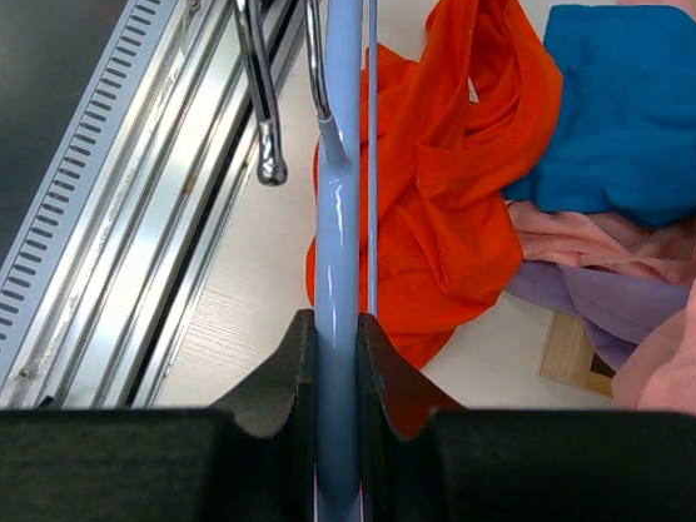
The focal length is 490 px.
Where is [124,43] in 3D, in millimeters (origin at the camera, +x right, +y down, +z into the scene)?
(-199, -194, 431)

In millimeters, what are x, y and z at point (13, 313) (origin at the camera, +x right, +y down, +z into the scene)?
(-274, 43, 394)

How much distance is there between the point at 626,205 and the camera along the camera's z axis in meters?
0.369

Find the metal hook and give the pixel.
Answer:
(258,81)

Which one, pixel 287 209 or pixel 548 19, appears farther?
pixel 548 19

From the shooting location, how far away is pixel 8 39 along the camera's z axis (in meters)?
0.417

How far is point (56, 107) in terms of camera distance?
417mm

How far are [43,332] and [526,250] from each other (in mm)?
407

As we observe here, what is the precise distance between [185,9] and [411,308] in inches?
13.11

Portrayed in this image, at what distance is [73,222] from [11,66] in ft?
0.481

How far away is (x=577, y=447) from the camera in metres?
0.032

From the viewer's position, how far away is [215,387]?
16.18 inches

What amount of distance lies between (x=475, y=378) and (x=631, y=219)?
186 mm

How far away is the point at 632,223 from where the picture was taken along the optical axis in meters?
0.388

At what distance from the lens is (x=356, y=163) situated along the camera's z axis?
0.438ft

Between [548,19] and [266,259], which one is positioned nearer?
[266,259]

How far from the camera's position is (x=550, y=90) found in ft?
1.353

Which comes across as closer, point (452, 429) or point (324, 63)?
point (452, 429)
